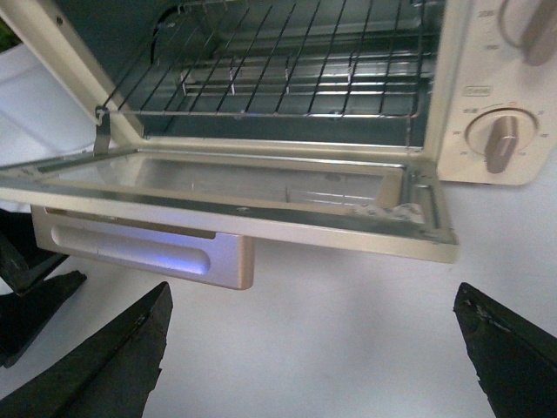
[INFO] greater camera distance (pixel (319, 229), pixel (202, 36)): pixel (202, 36)
[INFO] spatial distance pixel (120, 158) to pixel (143, 306): 26.7 cm
[INFO] dist pixel (90, 252) to pixel (135, 367): 14.1 cm
[INFO] pixel (211, 355) / pixel (319, 229) distance: 15.9 cm
[INFO] pixel (143, 306) camera depth: 8.5 cm
[INFO] pixel (120, 158) camera depth: 31.6 cm
[INFO] depth reading for pixel (211, 355): 25.2 cm
[INFO] closest to lens, pixel (135, 367) or pixel (90, 252): pixel (135, 367)
